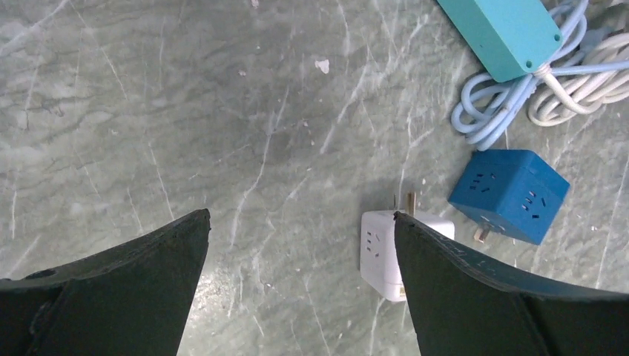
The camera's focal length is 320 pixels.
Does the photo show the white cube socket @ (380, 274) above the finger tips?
No
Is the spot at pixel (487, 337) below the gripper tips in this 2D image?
Yes
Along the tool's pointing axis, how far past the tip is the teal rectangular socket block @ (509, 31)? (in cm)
Approx. 16.8 centimetres
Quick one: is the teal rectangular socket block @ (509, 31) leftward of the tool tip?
No
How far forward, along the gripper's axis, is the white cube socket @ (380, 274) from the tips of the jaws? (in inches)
Approx. 0.6 inches
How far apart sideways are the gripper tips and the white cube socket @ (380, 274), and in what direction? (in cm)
Right 5.6 centimetres
